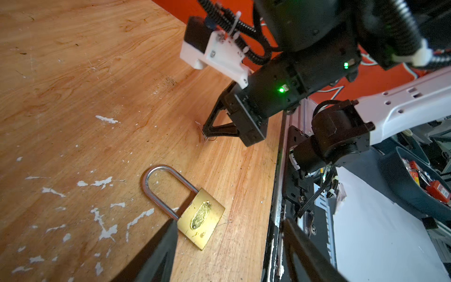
<question>To get my fingers lined up with the padlock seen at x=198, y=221, which way and how far do I move sideways? Round it.</question>
<answer>In the left-right direction, the padlock is displaced from the claw by 4 centimetres left.</answer>
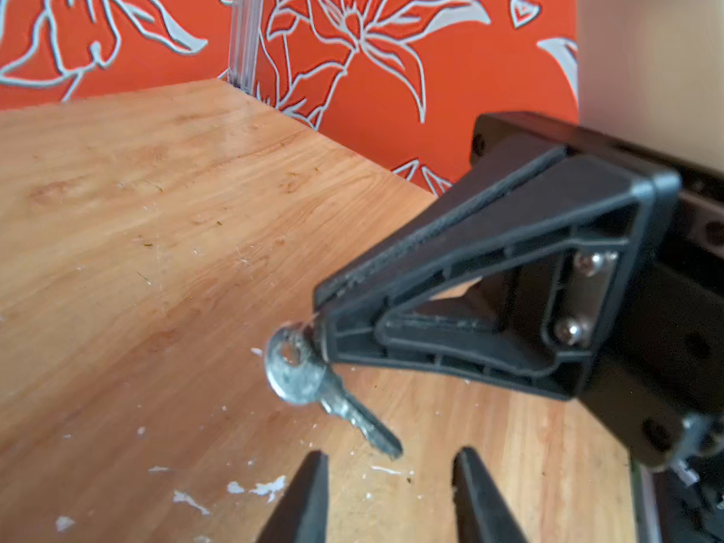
<question>To get my fingers lined up with the silver key, which way and how far do I move sideways? Round it.</question>
<answer>In the left-right direction, the silver key is displaced from the claw by 2 centimetres left.</answer>
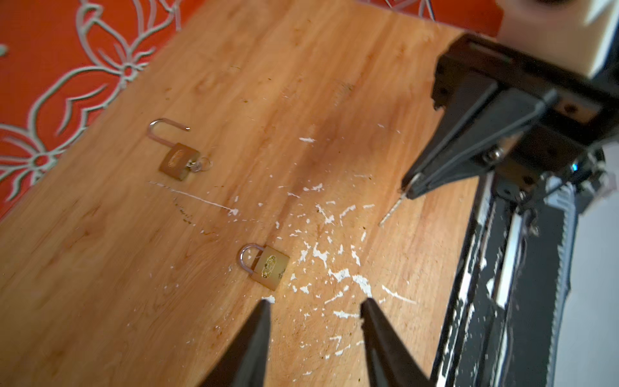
<question>To get my fingers lined up with the brass padlock seen at x=271, y=262, which way and how far do I move sideways? Round it.</question>
<answer>In the left-right direction, the brass padlock seen at x=271, y=262 is displaced from the claw by 6 centimetres left.</answer>
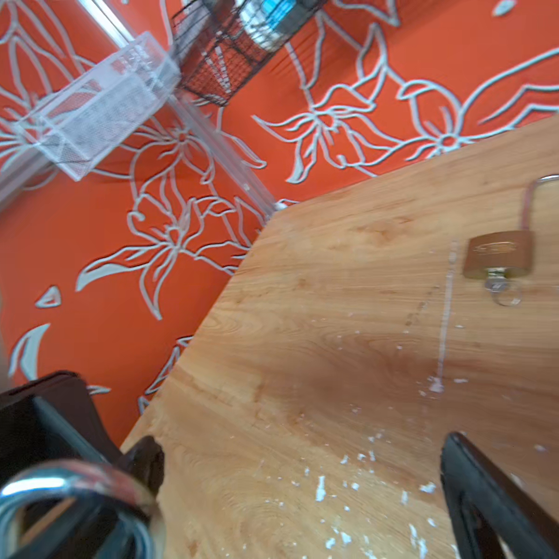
<question>To get my fingers lined up with the small brass padlock, which way and how far do I move sideways? Round it.</question>
<answer>In the left-right direction, the small brass padlock is displaced from the claw by 20 centimetres right.</answer>
